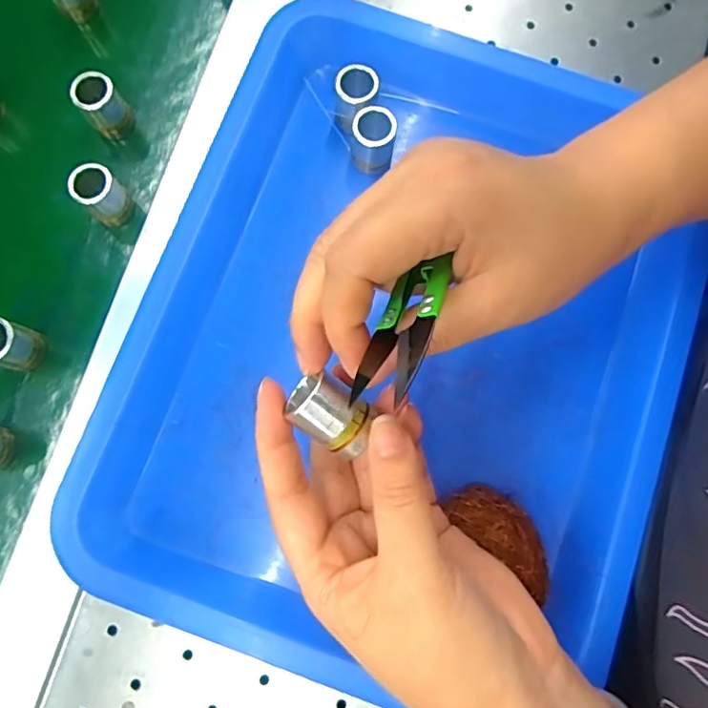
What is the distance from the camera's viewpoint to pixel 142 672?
26.1 centimetres

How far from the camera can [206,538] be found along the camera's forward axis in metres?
0.265

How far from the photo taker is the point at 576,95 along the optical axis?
28.5 cm

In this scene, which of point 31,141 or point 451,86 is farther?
point 31,141

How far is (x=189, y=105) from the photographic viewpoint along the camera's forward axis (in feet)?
1.061

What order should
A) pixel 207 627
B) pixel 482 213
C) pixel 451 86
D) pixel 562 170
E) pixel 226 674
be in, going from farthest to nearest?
pixel 451 86, pixel 226 674, pixel 207 627, pixel 562 170, pixel 482 213

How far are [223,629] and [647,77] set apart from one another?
1.249 ft

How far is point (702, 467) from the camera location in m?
0.213

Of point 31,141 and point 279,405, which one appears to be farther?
point 31,141

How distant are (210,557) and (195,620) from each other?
3.1cm

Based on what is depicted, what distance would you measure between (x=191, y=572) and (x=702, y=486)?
0.735 ft

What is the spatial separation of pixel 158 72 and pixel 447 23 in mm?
179

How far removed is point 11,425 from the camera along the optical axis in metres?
0.288

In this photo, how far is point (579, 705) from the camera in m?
0.184

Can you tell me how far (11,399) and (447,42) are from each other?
12.01 inches

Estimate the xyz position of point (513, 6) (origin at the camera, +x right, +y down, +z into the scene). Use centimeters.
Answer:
(9.8, -21.4, 32.9)

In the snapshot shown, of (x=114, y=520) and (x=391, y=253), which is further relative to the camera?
(x=114, y=520)

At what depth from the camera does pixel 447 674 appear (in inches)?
6.50

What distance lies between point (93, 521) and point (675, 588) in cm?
24.7

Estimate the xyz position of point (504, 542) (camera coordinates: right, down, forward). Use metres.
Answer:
(0.070, 0.088, 0.250)

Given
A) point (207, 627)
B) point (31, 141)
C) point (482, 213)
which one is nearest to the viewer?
point (482, 213)

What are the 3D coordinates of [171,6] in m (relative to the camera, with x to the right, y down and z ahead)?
(-0.114, -0.217, 0.334)

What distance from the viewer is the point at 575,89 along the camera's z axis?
0.934 ft
